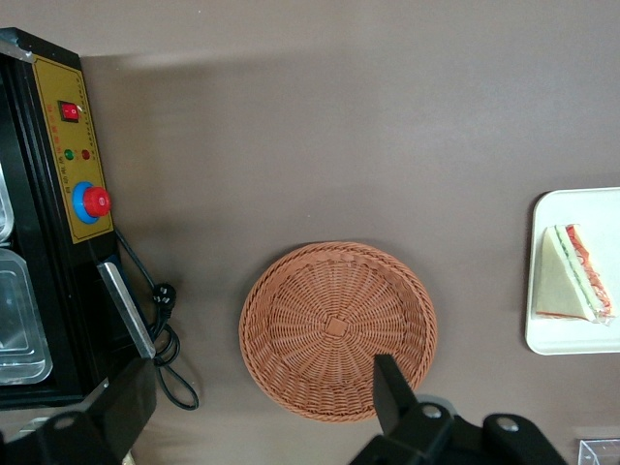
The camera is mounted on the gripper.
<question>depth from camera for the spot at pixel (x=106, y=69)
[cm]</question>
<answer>about 53.9 centimetres</answer>
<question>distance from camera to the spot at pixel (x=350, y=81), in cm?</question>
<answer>about 53.3 centimetres</answer>
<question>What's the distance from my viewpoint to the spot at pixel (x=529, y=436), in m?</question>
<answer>about 0.093 metres</answer>
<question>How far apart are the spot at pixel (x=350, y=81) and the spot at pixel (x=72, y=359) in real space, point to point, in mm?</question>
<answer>about 531 millimetres</answer>
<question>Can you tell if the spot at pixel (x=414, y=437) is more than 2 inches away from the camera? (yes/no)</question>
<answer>yes</answer>
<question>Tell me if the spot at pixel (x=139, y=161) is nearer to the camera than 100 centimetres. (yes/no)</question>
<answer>yes</answer>
